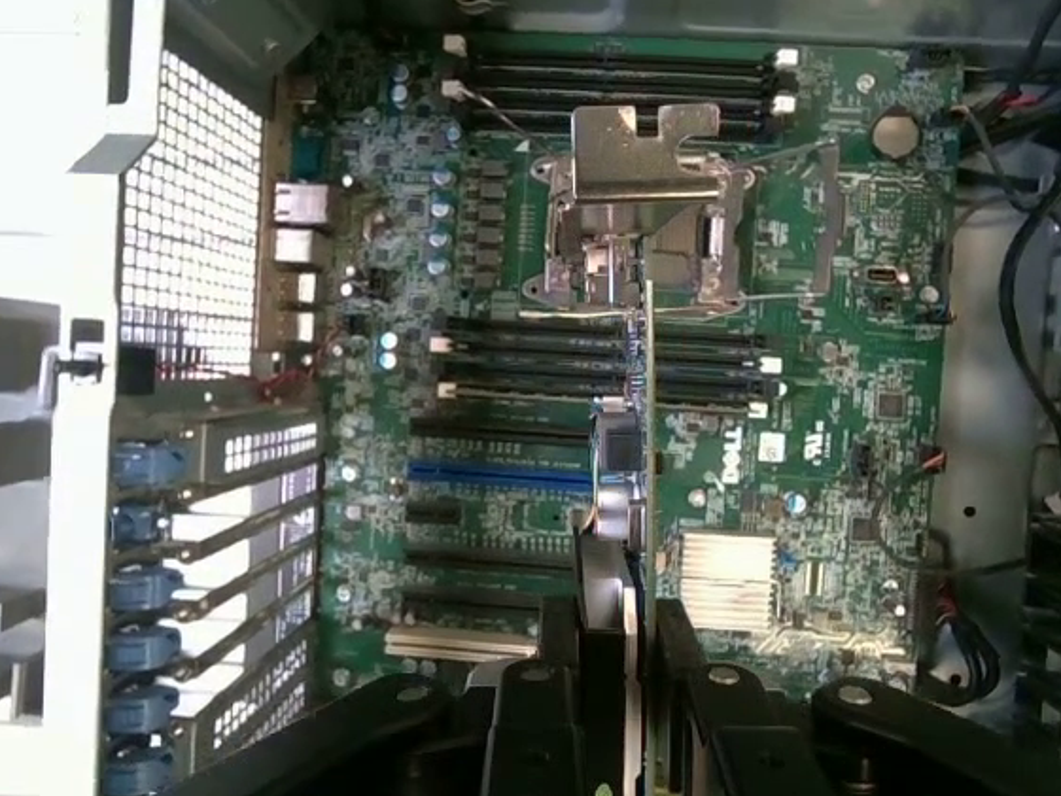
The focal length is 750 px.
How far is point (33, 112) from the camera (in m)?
0.382
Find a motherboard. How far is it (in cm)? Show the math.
Pixel: (471, 365)
Opposite edges: (322, 362), (940, 367)
Size in the image = sqrt((940 - 322)^2 + (367 - 362)^2) = 618 px
Actual size ≈ 28.6 cm
Distance = focal length * actual size / size in the image = 750 * 28.6 / 618 = 34.7 cm
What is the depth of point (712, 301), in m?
0.335
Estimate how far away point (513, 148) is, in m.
0.345
